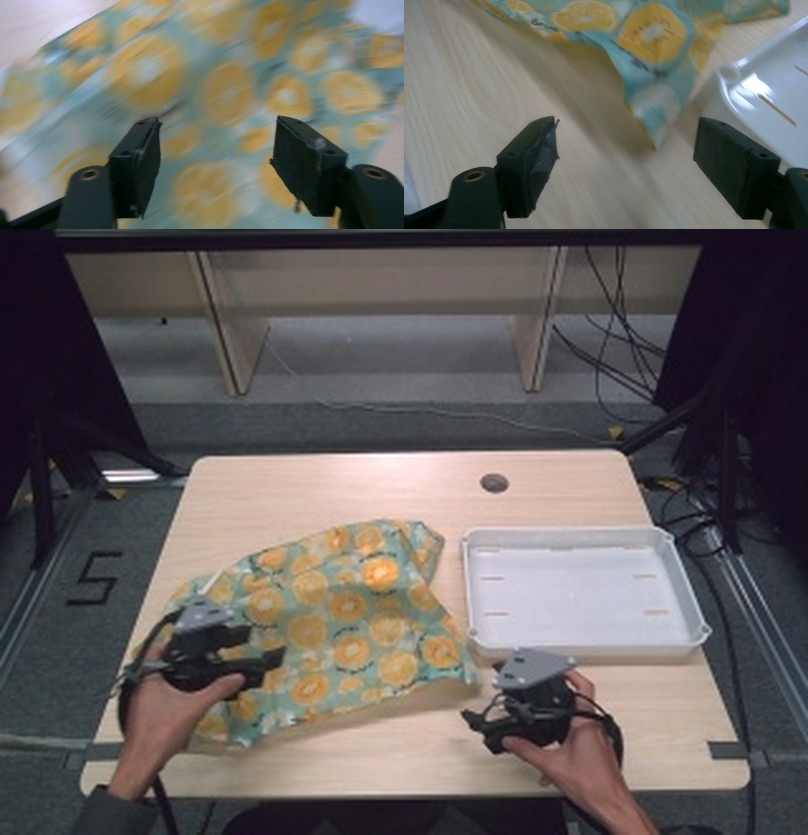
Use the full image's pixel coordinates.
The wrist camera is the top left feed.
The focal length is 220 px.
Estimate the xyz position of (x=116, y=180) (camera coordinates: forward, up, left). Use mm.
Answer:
(70, -21, 28)

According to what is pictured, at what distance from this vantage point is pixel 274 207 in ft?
0.57

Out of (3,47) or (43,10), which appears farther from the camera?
(43,10)

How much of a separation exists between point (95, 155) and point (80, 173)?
0.11 metres

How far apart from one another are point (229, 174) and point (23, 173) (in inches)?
6.32

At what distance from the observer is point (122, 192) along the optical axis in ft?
0.23

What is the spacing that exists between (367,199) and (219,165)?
0.14 meters

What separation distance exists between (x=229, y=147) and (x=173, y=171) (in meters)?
0.05

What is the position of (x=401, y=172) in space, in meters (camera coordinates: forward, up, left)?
(0.199, -0.053, -0.184)

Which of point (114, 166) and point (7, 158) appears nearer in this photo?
point (114, 166)

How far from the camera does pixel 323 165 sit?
0.228 ft

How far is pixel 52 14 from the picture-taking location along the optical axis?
0.29 meters

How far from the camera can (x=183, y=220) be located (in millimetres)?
163

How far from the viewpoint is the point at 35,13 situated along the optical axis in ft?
0.95

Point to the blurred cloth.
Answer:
[229,90]

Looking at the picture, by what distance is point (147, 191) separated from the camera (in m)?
0.08

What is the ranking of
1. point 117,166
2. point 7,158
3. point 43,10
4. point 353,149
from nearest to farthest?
point 117,166
point 7,158
point 353,149
point 43,10

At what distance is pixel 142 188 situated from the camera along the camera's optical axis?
0.245 feet
